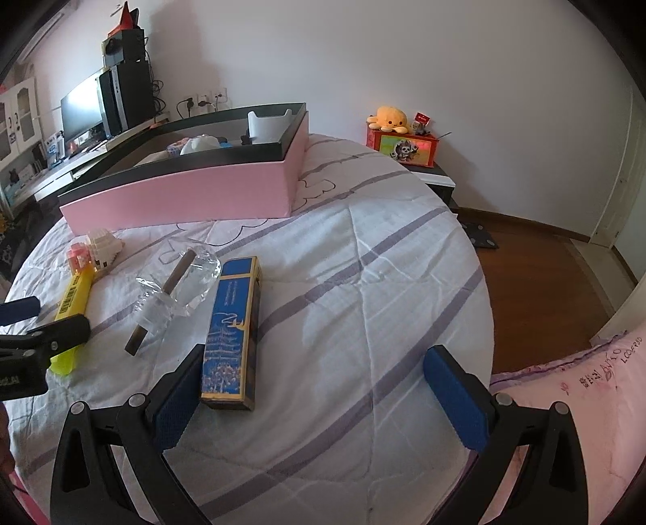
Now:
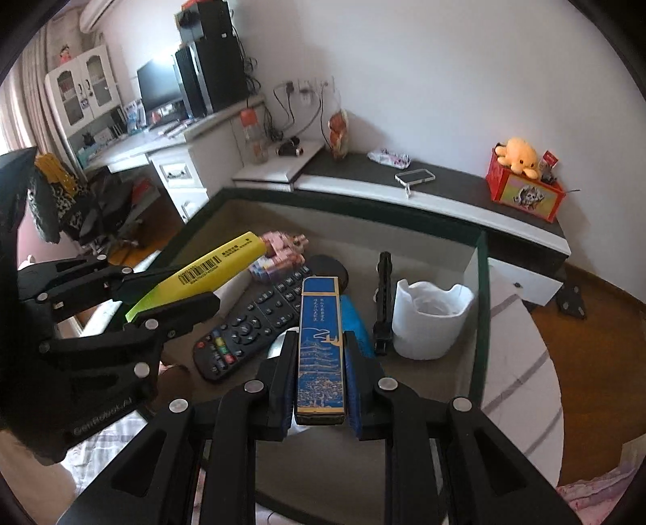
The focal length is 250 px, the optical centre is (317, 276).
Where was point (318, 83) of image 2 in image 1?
[214, 95]
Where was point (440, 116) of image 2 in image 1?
[317, 105]
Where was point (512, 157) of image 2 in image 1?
[382, 121]
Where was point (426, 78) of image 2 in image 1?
[302, 75]
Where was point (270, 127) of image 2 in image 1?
hidden
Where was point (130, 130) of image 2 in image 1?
[50, 164]
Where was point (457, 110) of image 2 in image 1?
[331, 97]
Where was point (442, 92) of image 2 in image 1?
[317, 84]
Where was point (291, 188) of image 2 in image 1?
hidden
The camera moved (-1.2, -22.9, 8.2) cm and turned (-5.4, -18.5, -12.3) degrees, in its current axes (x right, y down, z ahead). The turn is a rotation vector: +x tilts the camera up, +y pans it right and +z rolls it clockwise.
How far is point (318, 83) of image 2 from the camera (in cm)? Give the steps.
Match in image 1: (214, 95)
Lens distortion: too large to triangulate
Depth by eye ≈ 85.8 cm
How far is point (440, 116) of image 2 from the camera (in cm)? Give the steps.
Match in image 1: (317, 105)
Lens distortion: too large to triangulate
Depth by eye ≈ 78.3 cm
